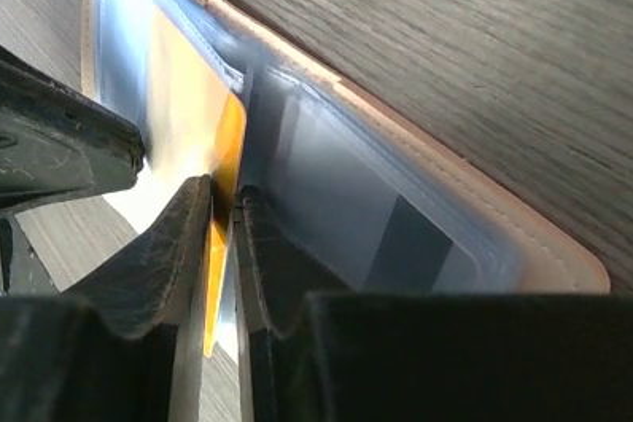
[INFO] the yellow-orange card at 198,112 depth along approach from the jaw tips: 2.2 centimetres
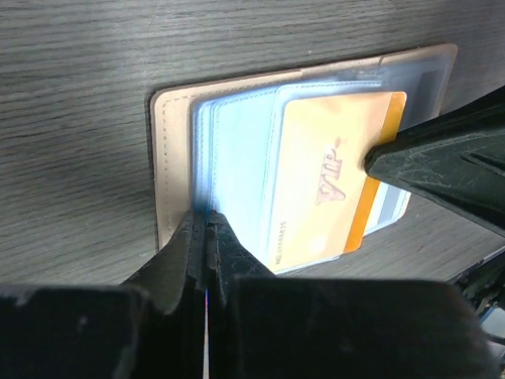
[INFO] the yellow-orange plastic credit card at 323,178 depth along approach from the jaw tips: 2.4 centimetres
